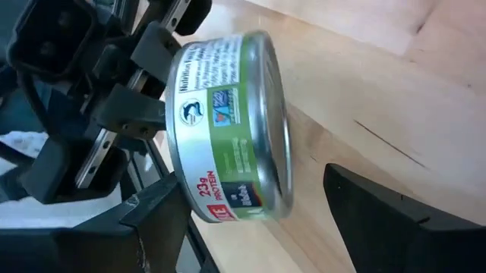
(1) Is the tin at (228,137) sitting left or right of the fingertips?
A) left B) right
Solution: A
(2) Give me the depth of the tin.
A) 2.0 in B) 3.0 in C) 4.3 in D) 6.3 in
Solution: B
